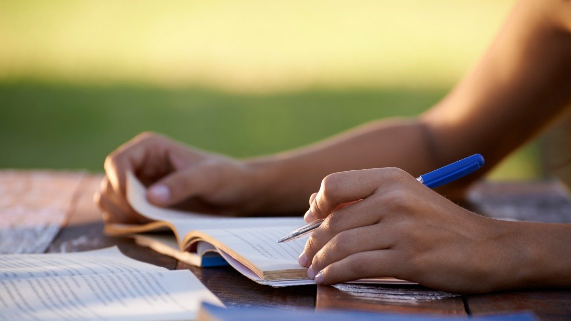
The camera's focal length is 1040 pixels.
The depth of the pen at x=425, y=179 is 26.8 in.
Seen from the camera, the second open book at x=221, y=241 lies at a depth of 27.6 in.
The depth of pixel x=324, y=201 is 25.7 in.
